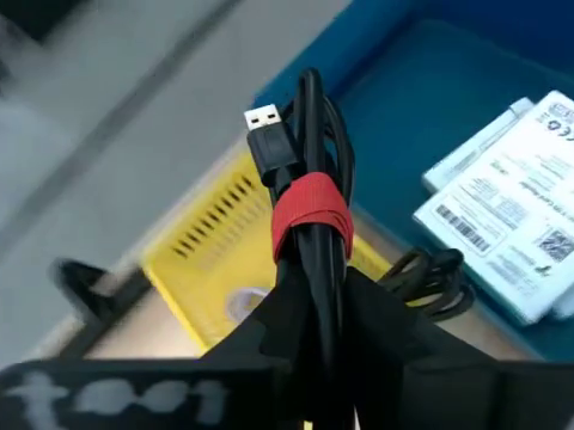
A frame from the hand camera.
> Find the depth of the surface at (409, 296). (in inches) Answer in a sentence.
Measured from the camera, the surface at (409, 296) is 6.8 in away.
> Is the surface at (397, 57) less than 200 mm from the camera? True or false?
False
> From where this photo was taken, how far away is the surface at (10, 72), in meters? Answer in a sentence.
The surface at (10, 72) appears at a camera distance of 2.265 m.
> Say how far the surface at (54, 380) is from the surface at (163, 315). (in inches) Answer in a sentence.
The Euclidean distance from the surface at (54, 380) to the surface at (163, 315) measures 11.6 in.
